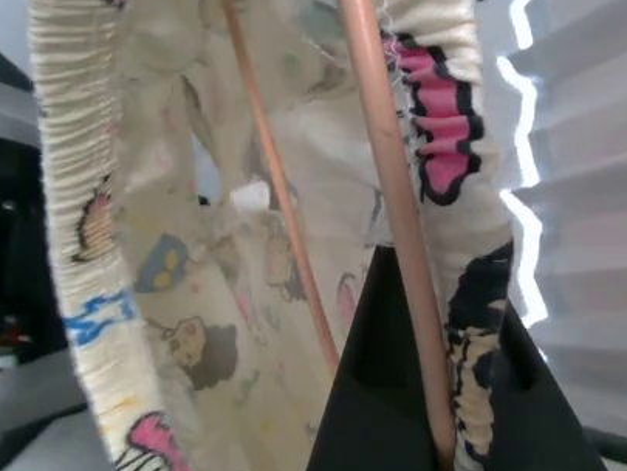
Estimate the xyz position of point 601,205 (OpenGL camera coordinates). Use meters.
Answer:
(0.709, 0.076, -1.151)

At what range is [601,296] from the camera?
3.700 feet

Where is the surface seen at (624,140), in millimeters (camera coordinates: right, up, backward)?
(726, 225, -1085)

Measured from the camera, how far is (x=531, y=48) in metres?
1.323

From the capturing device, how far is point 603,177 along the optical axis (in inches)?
44.09

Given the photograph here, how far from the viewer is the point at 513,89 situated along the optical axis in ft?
4.579

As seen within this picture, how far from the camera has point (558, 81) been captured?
1293 millimetres

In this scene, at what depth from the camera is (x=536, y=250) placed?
52.17 inches

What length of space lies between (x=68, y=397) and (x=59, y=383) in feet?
0.083

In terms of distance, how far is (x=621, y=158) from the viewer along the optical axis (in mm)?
1077

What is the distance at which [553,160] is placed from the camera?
4.213ft

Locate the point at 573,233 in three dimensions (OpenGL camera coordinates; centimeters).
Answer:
(68.0, 0.7, -123.2)

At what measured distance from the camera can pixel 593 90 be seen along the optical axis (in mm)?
1172

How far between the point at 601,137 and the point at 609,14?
0.292 m

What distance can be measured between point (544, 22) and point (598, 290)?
2.418 feet

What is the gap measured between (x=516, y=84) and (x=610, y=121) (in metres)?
0.340
